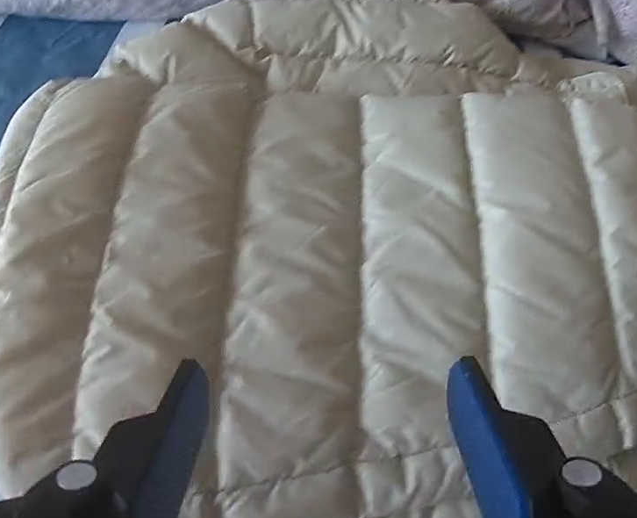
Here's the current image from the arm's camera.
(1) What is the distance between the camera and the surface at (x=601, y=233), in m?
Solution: about 0.183 m
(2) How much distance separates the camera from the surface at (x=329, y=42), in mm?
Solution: about 252 mm
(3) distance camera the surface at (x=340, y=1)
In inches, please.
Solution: about 10.3 in
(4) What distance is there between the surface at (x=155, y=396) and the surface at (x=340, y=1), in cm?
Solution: about 21.5 cm
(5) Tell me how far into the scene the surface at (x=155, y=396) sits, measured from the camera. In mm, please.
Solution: about 155 mm
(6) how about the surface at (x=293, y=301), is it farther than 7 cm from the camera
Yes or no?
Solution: yes
